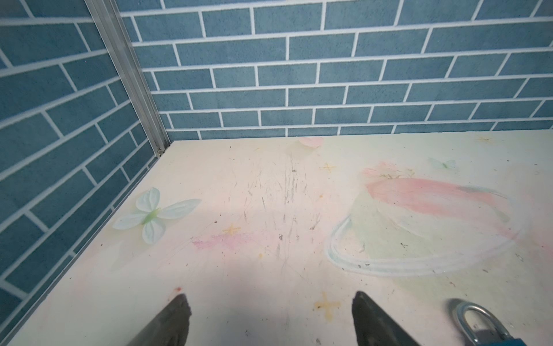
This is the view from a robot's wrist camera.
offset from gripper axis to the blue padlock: 188 mm right, 79 mm down
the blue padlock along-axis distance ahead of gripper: 49 mm
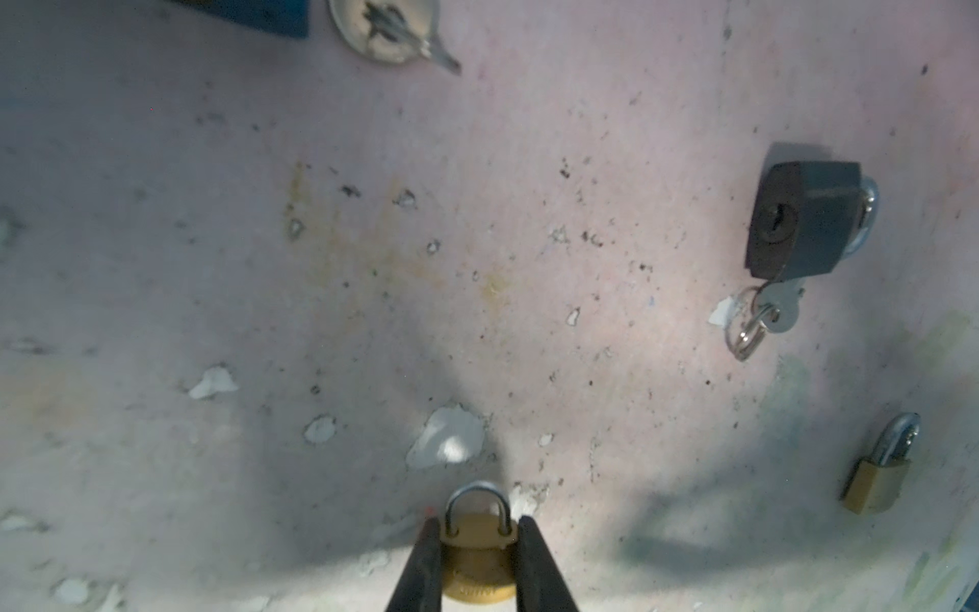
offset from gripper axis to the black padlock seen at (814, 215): 100 mm right, 72 mm up
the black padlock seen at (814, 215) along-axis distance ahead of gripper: 42 mm
